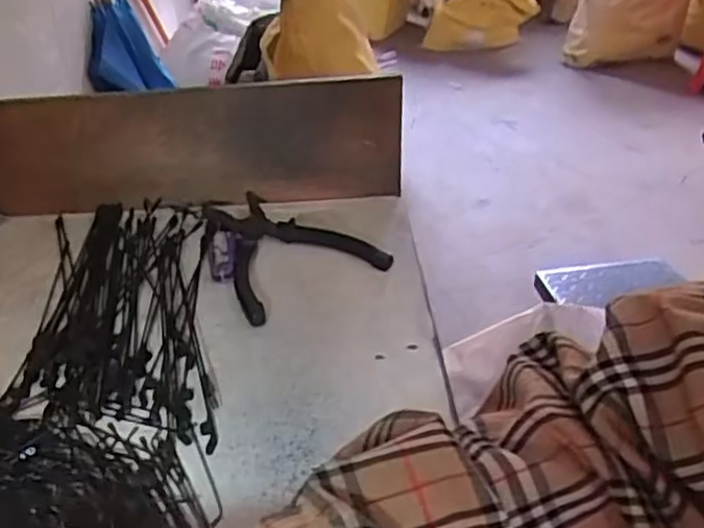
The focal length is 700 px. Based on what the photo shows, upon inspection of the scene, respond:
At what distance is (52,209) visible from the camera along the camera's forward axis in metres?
0.641

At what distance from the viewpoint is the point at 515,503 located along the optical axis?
296 mm

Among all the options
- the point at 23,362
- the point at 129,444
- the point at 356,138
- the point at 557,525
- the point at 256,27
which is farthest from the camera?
the point at 256,27

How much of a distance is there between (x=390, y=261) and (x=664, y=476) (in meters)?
0.288

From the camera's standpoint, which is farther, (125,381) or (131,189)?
(131,189)

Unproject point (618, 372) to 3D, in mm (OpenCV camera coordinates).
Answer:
(109, 44, 301)

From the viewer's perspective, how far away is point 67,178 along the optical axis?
2.020 ft

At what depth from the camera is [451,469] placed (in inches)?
11.10

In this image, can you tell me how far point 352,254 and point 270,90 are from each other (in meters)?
0.171

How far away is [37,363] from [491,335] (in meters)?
0.563

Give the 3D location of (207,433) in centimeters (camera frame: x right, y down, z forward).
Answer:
(-8.7, 10.1, 41.2)

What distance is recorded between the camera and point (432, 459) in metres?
0.285

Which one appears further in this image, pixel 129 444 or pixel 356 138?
pixel 356 138

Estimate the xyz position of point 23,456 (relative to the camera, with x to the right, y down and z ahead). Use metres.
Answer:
(-0.188, 0.110, 0.384)

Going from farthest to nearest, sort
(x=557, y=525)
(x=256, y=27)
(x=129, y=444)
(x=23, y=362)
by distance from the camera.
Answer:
(x=256, y=27)
(x=23, y=362)
(x=129, y=444)
(x=557, y=525)

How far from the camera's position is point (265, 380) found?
1.477 ft

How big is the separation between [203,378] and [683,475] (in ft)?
0.908

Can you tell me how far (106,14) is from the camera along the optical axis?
1.703m

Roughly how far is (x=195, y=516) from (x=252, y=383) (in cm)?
10.3

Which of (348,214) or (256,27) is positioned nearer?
(348,214)

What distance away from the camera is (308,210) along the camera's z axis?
2.122 feet

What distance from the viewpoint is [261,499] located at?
0.378m

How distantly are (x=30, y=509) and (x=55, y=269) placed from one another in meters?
0.249
